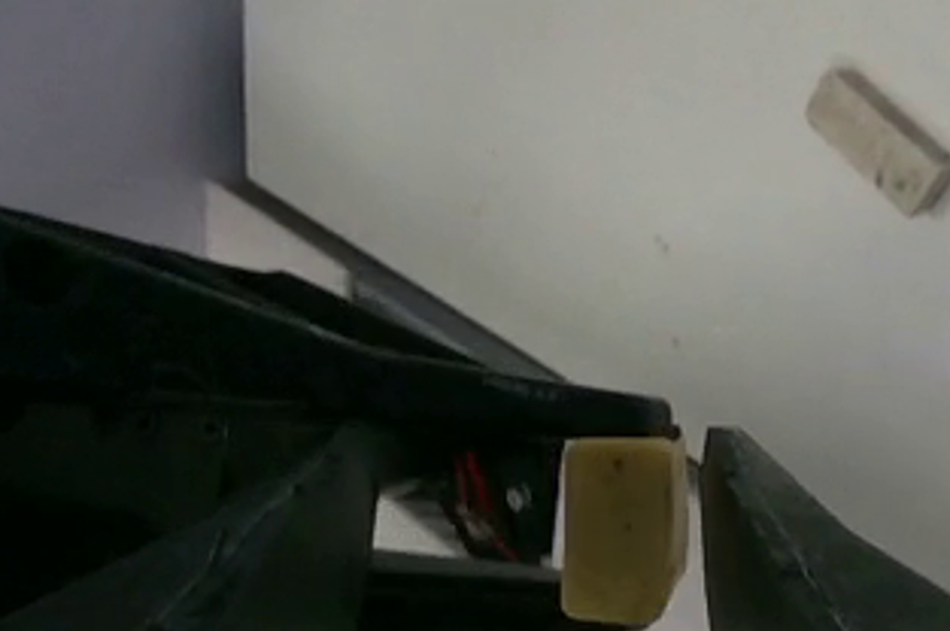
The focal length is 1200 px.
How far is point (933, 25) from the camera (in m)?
0.369
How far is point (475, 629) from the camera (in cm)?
15.5
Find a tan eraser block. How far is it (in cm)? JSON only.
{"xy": [623, 480], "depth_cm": 14.6}
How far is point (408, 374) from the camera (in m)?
0.150
